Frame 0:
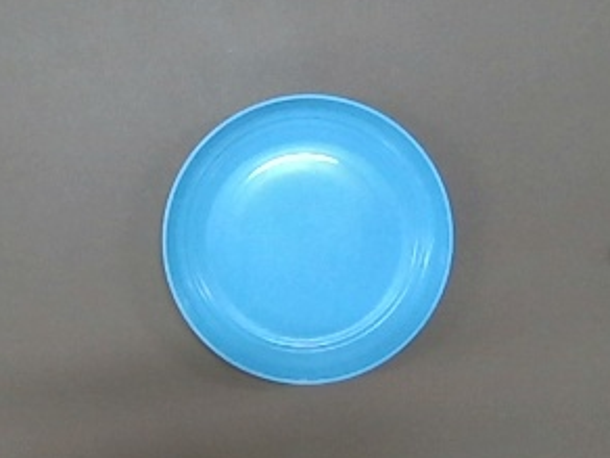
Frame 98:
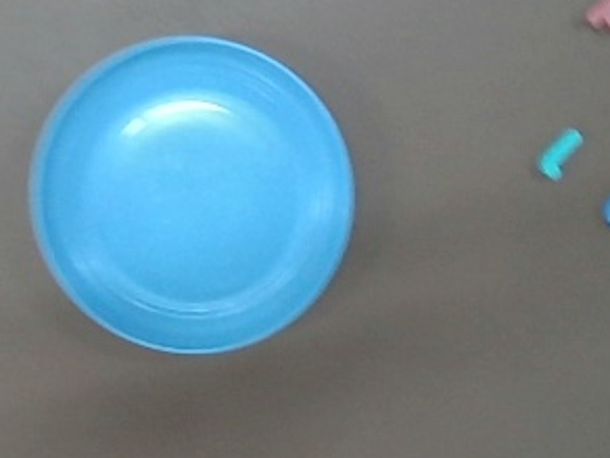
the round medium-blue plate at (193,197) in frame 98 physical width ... 199 millimeters
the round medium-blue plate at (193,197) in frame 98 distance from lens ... 520 millimeters
